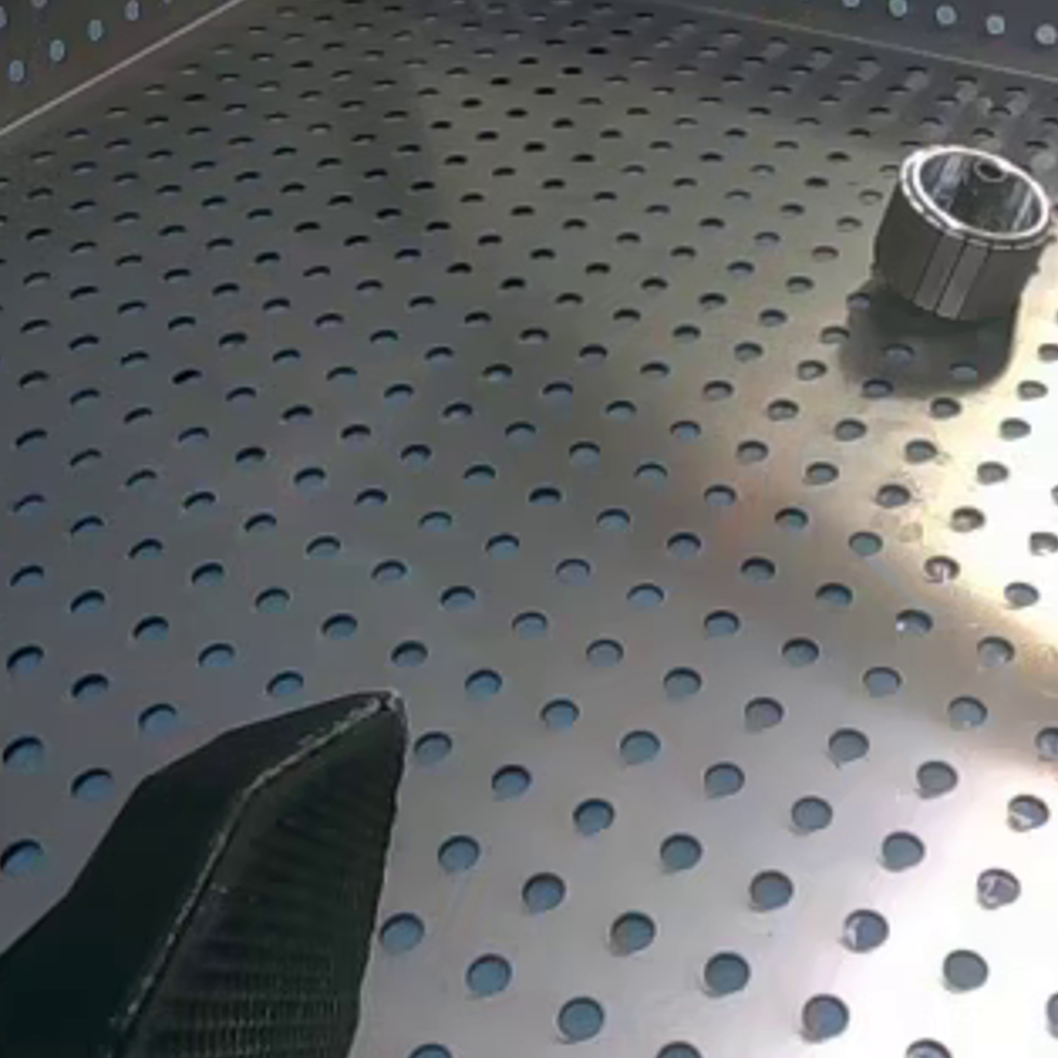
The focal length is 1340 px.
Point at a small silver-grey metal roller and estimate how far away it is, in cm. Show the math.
Location: (965, 227)
Edge pixels: (934, 316), (991, 157)
Span in pixels = √((991 - 934)² + (316 - 157)²) = 169 px
True span ≈ 3.6 cm
Distance = focal length × true span / span in pixels = 1340 × 3.6 / 169 = 28.5 cm
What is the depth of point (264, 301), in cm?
28.6
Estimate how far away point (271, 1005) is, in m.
0.076
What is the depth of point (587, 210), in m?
0.311
